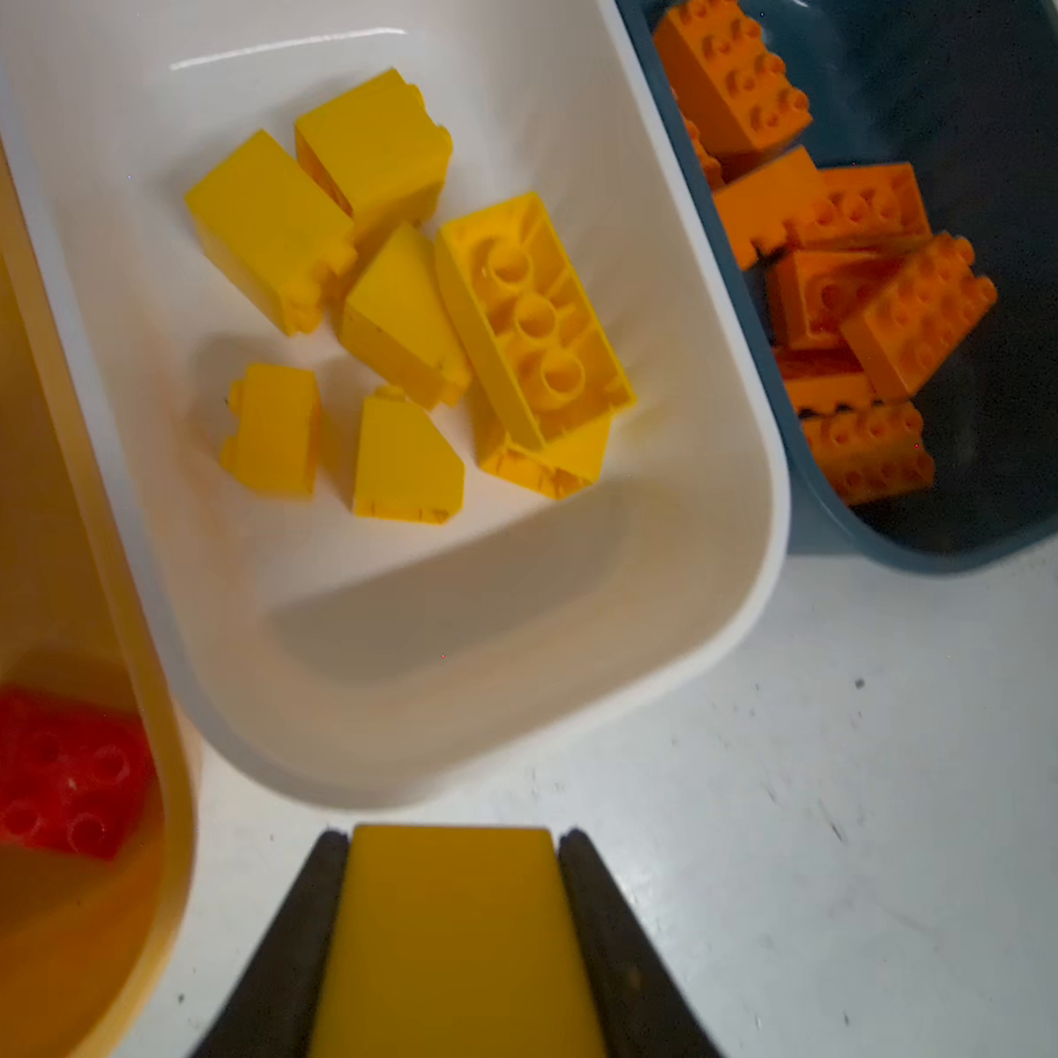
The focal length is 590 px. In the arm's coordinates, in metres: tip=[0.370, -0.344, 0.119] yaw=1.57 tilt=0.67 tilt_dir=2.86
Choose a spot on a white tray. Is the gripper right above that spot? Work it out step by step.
White tray: at (715, 478)
Going straight down, the gripper lands at: (449, 853)
Gap right in the picture ≈ 0.092 m
Gap up in the picture ≈ 0.073 m
Picture right, in the arm's axes = (cos(yaw), sin(yaw)) = (cos(1.57), sin(1.57)) = (0.001, 1.000)
Picture up, in the arm's axes = (-sin(yaw), cos(yaw)) = (-1.000, 0.001)
Move = gap right × picture right + gap up × picture up = 0.092 × (0.001, 1.000) + 0.073 × (-1.000, 0.001) = (-0.073, 0.092) m
New position = tip + move = (0.370, -0.344) + (-0.073, 0.092) = (0.297, -0.252) m
Distance to move = √((-0.073)² + 0.092²) = 0.117 m
Lined up (within 0.02 m)? 0.117 ≥ 0.02, so no
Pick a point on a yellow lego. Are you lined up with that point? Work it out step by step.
Yellow lego: at (455, 936)
Going straight down, the gripper lands at: (449, 853)
Gap right in the picture ≈ -0.003 m
Gap up in the picture ≈ -0.003 m
Picture right, in the arm's axes = (cos(yaw), sin(yaw)) = (cos(1.57), sin(1.57)) = (0.001, 1.000)
Picture up, in the arm's axes = (-sin(yaw), cos(yaw)) = (-1.000, 0.001)
Move = gap right × picture right + gap up × picture up = -0.003 × (0.001, 1.000) + (-0.003) × (-1.000, 0.001) = (0.003, -0.003) m
New position = tip + move = (0.370, -0.344) + (0.003, -0.003) = (0.373, -0.347) m
Distance to move = √(0.003² + (-0.003)²) = 0.004 m
Lined up (within 0.02 m)? 0.004 < 0.02, so yes
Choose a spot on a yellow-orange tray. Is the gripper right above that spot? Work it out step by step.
Yellow-orange tray: at (108, 549)
Going straight down, the gripper lands at: (449, 853)
Gap right in the picture ≈ -0.065 m
Gap up in the picture ≈ 0.049 m
Picture right, in the arm's axes = (cos(yaw), sin(yaw)) = (cos(1.57), sin(1.57)) = (0.001, 1.000)
Picture up, in the arm's axes = (-sin(yaw), cos(yaw)) = (-1.000, 0.001)
Move = gap right × picture right + gap up × picture up = -0.065 × (0.001, 1.000) + 0.049 × (-1.000, 0.001) = (-0.049, -0.065) m
New position = tip + move = (0.370, -0.344) + (-0.049, -0.065) = (0.321, -0.409) m
Distance to move = √((-0.049)² + (-0.065)²) = 0.081 m
Lined up (within 0.02 m)? 0.081 ≥ 0.02, so no
